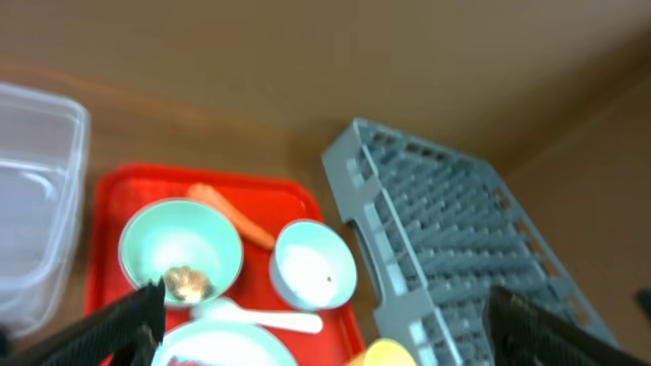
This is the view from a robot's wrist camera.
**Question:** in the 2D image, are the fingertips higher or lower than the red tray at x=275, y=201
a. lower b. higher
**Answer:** a

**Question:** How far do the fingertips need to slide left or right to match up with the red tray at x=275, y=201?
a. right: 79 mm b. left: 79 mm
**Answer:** b

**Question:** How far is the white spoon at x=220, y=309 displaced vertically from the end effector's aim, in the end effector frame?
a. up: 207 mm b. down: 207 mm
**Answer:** b

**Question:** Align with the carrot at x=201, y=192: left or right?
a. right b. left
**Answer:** b

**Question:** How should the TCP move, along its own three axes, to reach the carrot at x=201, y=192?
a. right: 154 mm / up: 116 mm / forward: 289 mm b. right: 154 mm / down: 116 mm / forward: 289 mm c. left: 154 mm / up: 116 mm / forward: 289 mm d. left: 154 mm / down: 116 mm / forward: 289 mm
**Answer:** d

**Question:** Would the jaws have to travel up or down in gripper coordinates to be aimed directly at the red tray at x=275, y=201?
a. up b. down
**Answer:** b

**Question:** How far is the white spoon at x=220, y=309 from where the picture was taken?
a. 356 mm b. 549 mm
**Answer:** a

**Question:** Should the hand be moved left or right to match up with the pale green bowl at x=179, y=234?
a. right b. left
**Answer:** b

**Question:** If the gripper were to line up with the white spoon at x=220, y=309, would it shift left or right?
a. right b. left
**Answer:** b

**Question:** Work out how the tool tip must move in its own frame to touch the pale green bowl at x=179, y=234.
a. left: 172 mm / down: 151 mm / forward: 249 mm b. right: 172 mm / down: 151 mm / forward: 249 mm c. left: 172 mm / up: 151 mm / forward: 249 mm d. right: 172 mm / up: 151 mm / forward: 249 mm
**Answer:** a

